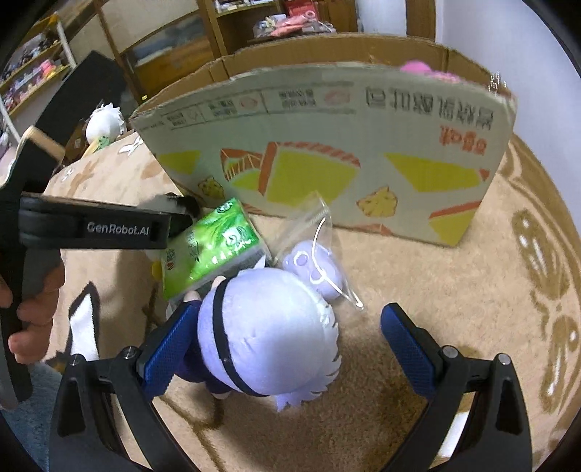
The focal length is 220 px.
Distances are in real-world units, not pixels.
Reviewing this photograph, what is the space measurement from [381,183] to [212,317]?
107 mm

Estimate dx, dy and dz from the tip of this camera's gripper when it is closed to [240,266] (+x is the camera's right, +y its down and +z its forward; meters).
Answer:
(-0.031, -0.021, 0.005)

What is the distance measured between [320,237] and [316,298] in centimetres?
4.7

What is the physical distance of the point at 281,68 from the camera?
7.1cm

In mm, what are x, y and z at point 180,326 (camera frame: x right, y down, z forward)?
(-48, 37, 85)

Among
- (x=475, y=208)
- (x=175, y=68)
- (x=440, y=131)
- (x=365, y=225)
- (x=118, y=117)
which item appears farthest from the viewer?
(x=175, y=68)

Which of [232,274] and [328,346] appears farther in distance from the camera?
[232,274]

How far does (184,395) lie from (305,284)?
0.388 feet

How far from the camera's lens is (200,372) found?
0.317 feet

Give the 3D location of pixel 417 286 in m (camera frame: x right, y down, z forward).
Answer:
(0.082, 0.029, 0.126)

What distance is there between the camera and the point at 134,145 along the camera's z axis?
36.5 cm

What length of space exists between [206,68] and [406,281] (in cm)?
27.2

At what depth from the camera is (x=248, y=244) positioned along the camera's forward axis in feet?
0.428

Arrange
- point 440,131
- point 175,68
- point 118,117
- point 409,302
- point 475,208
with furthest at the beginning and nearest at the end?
point 175,68, point 118,117, point 409,302, point 475,208, point 440,131

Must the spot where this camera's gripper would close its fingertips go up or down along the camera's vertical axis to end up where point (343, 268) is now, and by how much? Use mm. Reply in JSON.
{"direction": "up", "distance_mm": 19}

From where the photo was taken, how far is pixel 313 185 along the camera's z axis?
5.16 inches

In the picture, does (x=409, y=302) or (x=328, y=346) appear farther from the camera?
(x=409, y=302)

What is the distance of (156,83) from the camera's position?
1045 mm

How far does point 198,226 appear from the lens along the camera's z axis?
0.150 m

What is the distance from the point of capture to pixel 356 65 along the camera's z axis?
0.061 m

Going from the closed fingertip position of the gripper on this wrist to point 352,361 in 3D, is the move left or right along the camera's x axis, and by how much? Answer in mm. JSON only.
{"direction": "right", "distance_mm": 35}

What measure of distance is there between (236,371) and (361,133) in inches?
4.59

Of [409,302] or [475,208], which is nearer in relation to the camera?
[475,208]

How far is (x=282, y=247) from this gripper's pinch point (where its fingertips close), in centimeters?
4.0

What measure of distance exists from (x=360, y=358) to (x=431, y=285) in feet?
0.216

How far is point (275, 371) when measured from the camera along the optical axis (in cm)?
8.0

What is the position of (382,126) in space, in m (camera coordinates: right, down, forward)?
(0.040, -0.049, 0.081)
